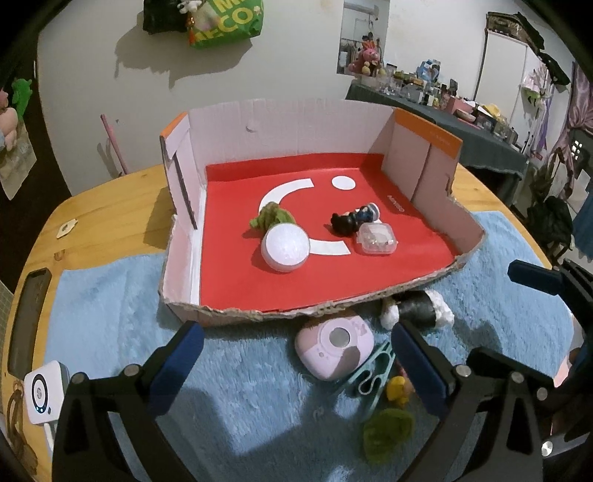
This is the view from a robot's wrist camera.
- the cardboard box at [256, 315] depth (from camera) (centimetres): 12
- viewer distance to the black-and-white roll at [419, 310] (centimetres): 15
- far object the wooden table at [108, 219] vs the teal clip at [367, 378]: wooden table
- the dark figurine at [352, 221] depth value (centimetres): 21
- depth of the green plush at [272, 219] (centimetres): 20
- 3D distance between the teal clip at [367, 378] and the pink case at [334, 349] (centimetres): 3
